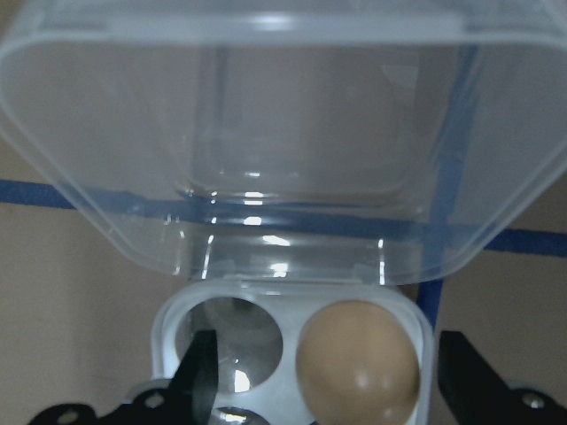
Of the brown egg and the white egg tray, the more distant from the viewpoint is the white egg tray.
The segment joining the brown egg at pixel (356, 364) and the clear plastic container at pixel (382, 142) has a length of 87 mm.
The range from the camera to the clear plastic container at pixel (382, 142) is 166 mm.
